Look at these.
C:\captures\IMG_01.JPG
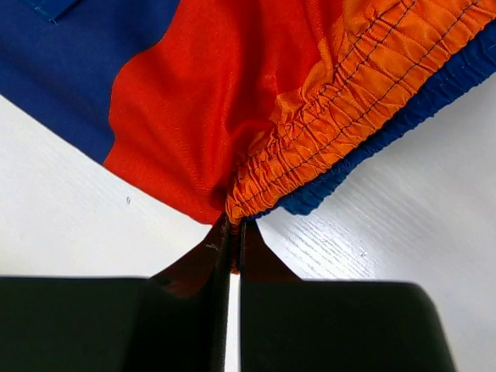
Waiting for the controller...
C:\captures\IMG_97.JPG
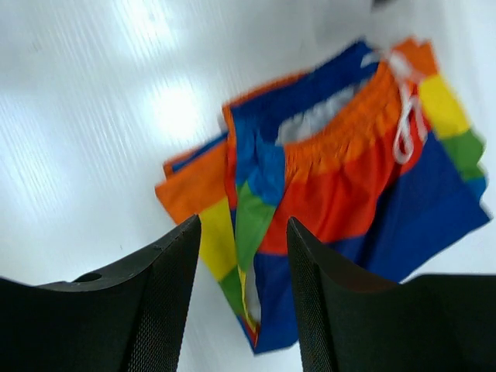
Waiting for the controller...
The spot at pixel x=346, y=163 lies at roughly 11 inches from the camera.
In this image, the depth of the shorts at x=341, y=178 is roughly 12 inches.
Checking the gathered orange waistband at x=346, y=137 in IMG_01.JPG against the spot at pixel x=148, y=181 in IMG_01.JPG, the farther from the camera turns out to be the spot at pixel x=148, y=181 in IMG_01.JPG.
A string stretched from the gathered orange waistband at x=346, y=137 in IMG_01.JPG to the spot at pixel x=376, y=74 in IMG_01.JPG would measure 1 inch.
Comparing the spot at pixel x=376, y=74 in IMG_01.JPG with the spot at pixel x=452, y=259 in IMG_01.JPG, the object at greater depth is the spot at pixel x=452, y=259 in IMG_01.JPG.
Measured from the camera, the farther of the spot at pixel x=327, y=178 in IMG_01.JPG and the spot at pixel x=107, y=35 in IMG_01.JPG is the spot at pixel x=107, y=35 in IMG_01.JPG.
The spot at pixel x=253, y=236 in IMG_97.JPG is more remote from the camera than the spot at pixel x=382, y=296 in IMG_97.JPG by 9 inches.
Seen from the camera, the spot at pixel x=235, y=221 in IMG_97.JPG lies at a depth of 11 inches.
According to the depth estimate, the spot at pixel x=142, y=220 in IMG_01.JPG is 9 inches from the camera.
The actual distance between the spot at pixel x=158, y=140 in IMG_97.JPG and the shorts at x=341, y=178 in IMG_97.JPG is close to 7 inches.
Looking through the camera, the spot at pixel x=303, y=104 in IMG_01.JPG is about 5 inches away.
